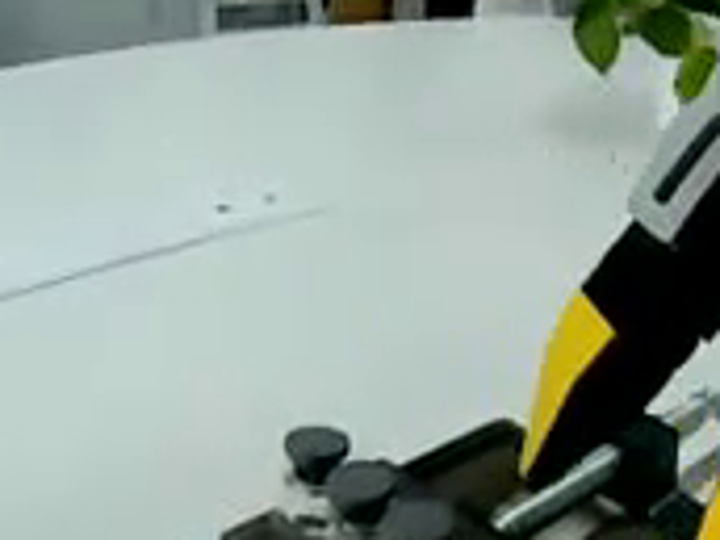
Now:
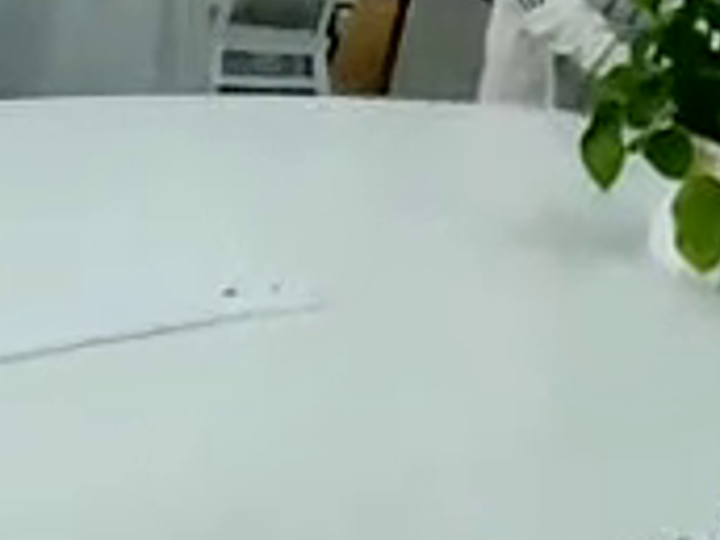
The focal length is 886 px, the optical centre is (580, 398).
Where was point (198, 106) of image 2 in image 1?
[182, 49]
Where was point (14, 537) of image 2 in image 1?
[7, 463]
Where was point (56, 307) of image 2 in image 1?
[48, 245]
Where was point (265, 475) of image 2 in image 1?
[265, 373]
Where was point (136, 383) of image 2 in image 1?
[130, 303]
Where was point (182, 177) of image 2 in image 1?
[172, 114]
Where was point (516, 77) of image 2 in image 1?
out of view
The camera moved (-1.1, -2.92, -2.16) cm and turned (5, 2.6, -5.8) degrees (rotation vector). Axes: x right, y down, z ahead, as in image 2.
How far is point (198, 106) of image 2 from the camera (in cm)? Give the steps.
Same point in image 1: (182, 49)
Lens distortion: too large to triangulate
Estimated depth ≈ 100.4 cm
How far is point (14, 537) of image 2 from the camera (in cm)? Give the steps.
Same point in image 1: (7, 463)
Lens distortion: too large to triangulate
Estimated depth ≈ 30.2 cm
